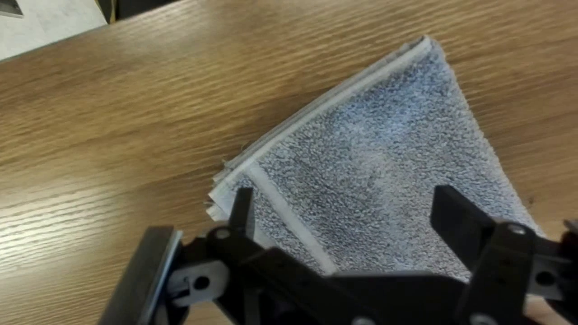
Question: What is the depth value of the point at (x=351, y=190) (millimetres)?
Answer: approx. 235 millimetres

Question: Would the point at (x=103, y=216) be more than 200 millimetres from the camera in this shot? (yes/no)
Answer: yes

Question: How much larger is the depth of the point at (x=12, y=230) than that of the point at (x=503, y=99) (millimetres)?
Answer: approx. 40 millimetres

